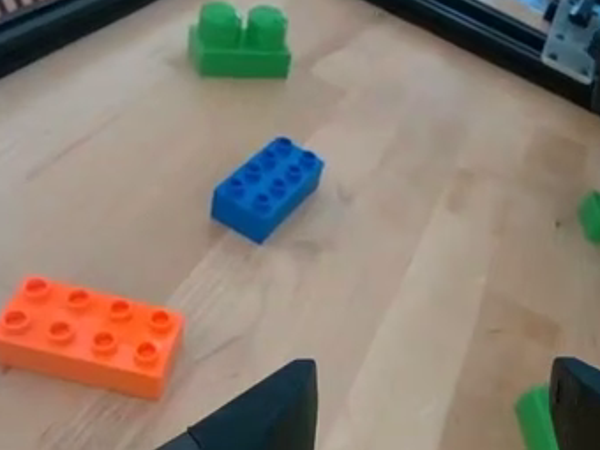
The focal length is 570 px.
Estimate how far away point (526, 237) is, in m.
0.37
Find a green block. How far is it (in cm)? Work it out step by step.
Pixel: (232, 50)
Edge pixels: (189, 39), (284, 41)
Span in pixels = sqrt((284 - 189)^2 + (41 - 39)^2) = 95 px
Physical span: about 6.1 cm
Distance from the camera = focal length * physical span / span in pixels = 570 * 6.1 / 95 = 36.6 cm
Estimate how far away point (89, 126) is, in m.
0.31
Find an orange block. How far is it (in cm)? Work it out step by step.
Pixel: (80, 334)
Edge pixels: (74, 380), (94, 292)
Span in pixels = sqrt((94 - 74)^2 + (380 - 292)^2) = 90 px
Physical span: about 3.5 cm
Distance from the camera = focal length * physical span / span in pixels = 570 * 3.5 / 90 = 22.2 cm
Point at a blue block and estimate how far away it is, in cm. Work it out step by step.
Pixel: (256, 198)
Edge pixels: (244, 166), (290, 213)
Span in pixels = sqrt((290 - 244)^2 + (213 - 166)^2) = 66 px
Physical span: about 3.3 cm
Distance from the camera = focal length * physical span / span in pixels = 570 * 3.3 / 66 = 28.5 cm
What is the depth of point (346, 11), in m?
0.49
